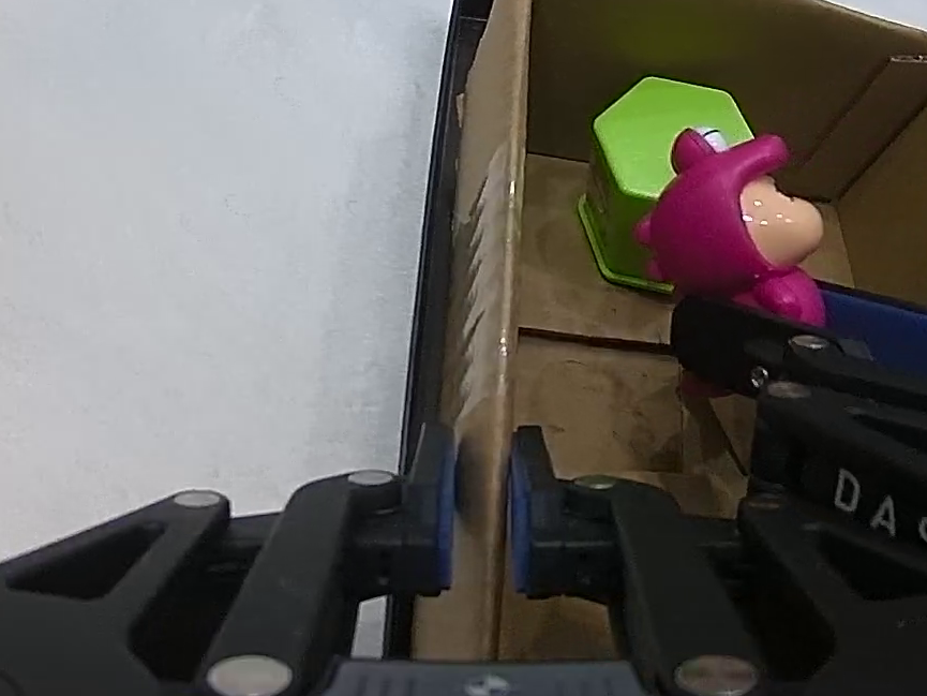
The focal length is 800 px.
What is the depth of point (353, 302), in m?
0.26
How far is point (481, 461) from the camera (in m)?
0.14
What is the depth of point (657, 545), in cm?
8.5
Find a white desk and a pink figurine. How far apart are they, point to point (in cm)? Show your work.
White desk: at (63, 74), depth ≈ 28.8 cm
Pink figurine: at (728, 225), depth ≈ 17.4 cm
Difference in the image plane ≈ 23.6 cm
Depth difference = 28.8 − 17.4 = 11.4 cm
Straight-line distance = √(difference in the image plane² + depth difference²) = √(23.6² + 11.4²) = 26.2 cm
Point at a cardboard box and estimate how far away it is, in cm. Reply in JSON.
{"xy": [493, 225], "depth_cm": 17.4}
